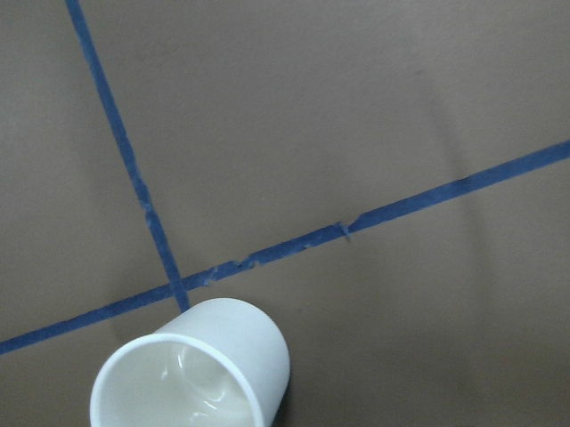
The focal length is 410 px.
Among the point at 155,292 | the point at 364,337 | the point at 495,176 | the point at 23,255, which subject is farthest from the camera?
the point at 23,255

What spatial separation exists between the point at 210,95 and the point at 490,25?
0.178 m

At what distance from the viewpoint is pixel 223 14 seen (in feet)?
0.894

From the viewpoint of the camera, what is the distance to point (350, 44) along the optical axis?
0.847ft

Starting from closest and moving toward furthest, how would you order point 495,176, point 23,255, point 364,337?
1. point 495,176
2. point 364,337
3. point 23,255

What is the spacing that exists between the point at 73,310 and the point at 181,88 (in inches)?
7.30

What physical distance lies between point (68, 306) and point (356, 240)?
22.3cm

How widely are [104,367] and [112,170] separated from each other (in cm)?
14.2

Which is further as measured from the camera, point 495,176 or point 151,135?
point 151,135

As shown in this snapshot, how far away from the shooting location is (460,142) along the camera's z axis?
0.819 ft

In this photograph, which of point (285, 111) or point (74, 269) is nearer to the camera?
point (285, 111)

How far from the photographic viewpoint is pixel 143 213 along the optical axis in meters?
0.294

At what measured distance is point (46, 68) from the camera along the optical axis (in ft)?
0.990

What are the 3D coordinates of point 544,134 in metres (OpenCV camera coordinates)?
(0.151, -0.045, 0.240)

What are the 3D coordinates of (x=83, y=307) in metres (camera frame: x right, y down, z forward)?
(-0.153, 0.072, 0.310)

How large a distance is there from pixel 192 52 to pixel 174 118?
46 mm

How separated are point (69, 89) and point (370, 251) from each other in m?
0.243

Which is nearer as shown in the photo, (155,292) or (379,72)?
(379,72)

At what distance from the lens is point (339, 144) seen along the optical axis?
0.264 metres

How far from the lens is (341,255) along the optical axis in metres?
0.269

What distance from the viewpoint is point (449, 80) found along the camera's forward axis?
248 mm

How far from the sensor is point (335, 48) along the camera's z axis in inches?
10.24

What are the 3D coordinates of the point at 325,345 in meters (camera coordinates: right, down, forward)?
(0.026, 0.089, 0.275)
